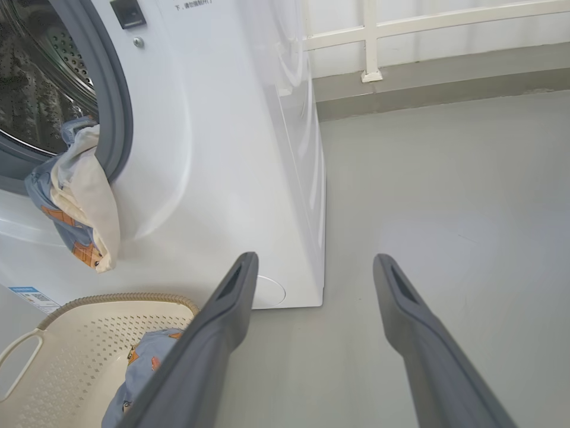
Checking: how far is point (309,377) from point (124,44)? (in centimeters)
45.5 centimeters.
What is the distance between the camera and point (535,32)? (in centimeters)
88.2 centimeters.
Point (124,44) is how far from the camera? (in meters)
0.249 meters.
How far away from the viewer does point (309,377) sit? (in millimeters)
422 millimeters.
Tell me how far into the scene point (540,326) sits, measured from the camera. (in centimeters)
38.1 centimeters.
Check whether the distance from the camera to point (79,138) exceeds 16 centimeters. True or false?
True.
